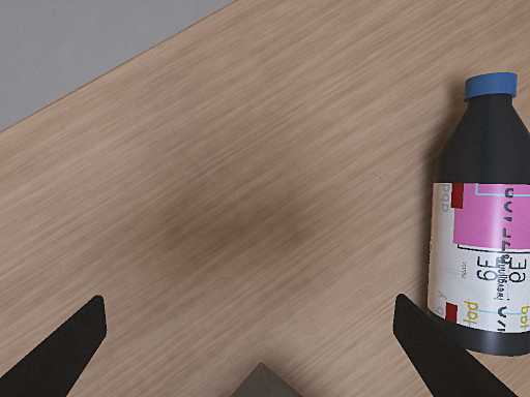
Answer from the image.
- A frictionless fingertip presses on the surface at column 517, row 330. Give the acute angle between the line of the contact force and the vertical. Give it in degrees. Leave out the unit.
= 1
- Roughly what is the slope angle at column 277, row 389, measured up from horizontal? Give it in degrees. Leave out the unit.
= 90
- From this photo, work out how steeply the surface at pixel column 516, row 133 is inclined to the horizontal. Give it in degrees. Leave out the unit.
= 29
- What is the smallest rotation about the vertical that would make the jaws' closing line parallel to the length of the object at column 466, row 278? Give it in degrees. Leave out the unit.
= 89
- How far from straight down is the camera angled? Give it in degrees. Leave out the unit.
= 10
